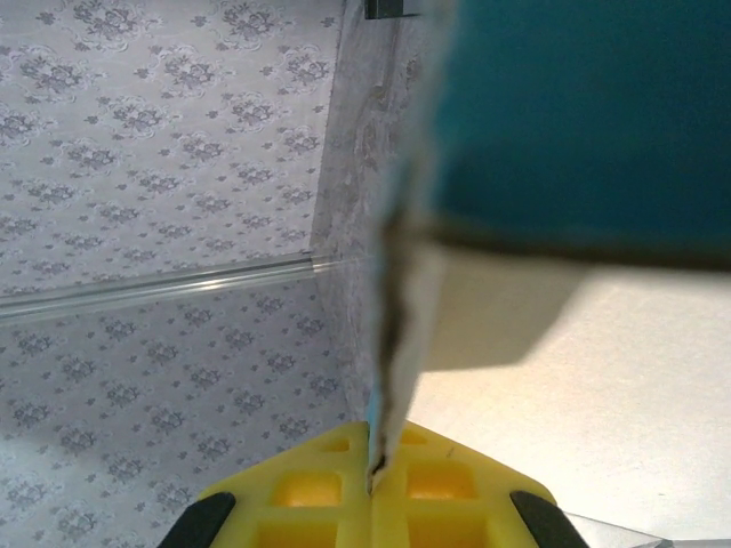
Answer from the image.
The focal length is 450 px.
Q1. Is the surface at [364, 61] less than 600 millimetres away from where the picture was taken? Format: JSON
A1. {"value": true}

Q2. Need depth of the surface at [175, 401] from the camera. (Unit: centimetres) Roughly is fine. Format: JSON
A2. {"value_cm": 73}

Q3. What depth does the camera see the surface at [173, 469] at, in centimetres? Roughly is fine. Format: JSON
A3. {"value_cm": 68}

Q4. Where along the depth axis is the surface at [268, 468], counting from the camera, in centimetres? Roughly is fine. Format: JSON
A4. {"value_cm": 7}

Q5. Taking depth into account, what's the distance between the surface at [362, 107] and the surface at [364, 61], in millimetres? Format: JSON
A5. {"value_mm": 45}

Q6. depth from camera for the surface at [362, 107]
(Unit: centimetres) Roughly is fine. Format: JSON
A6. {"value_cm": 45}

